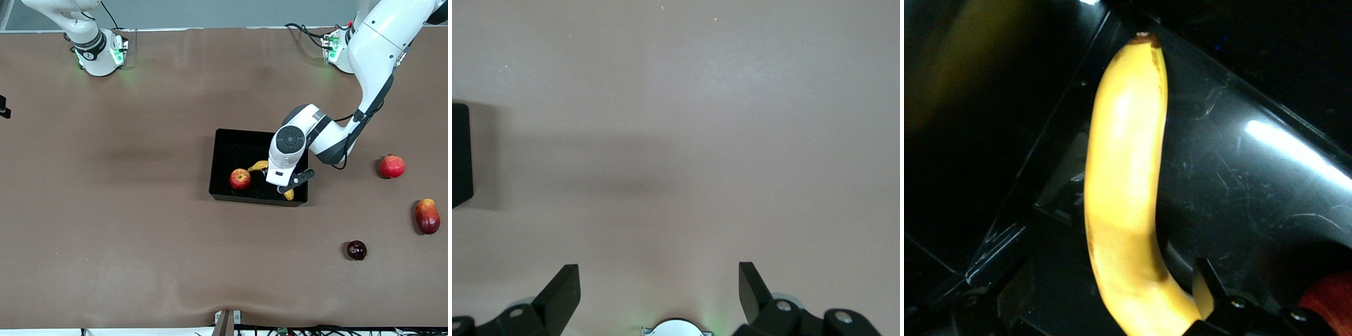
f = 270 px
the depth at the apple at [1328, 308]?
138 mm
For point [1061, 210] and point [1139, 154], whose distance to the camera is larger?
point [1061, 210]
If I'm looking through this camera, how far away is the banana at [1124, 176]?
123 mm
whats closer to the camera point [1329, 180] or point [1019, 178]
point [1329, 180]
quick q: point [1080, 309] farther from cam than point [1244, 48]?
yes
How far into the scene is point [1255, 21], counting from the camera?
127 mm
